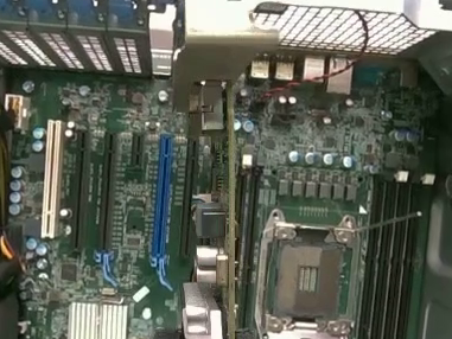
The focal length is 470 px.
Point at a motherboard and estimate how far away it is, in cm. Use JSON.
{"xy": [115, 180], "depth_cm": 35.0}
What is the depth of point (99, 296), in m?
0.354
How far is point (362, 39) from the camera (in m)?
0.286
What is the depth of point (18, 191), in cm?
34.7
